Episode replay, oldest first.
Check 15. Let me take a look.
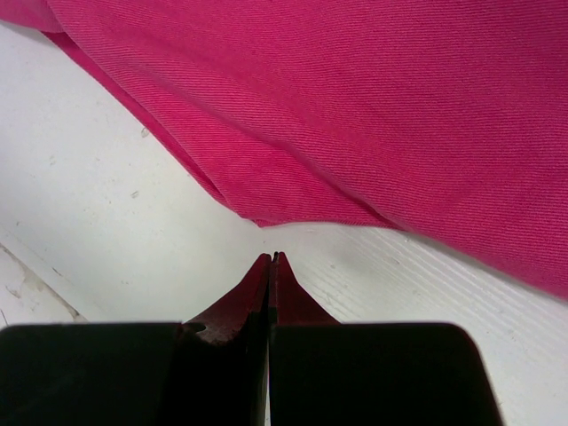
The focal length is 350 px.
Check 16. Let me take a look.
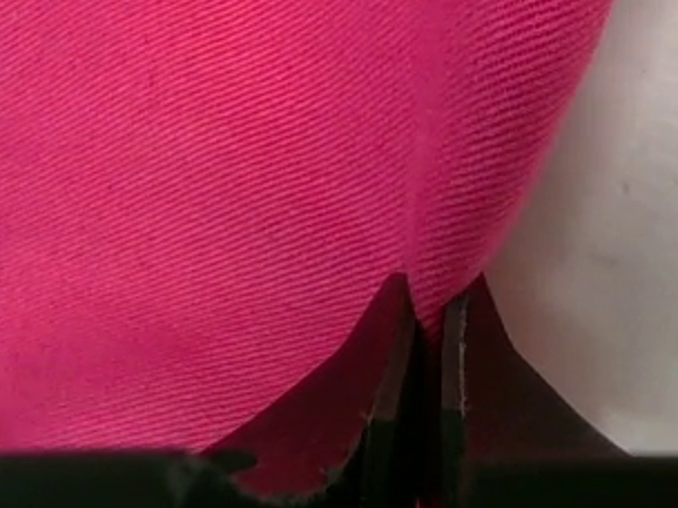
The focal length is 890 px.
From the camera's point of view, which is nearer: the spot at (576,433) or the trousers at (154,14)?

The spot at (576,433)

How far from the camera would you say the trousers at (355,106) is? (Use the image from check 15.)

193 millimetres

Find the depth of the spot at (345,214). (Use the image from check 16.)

159 millimetres

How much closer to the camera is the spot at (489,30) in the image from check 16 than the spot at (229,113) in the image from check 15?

73 millimetres

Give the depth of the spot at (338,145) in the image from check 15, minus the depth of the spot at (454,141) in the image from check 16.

56 millimetres

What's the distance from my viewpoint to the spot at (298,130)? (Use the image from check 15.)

182 millimetres

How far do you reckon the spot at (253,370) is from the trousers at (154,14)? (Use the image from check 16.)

71 millimetres

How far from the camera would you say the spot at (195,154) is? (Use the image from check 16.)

173 millimetres

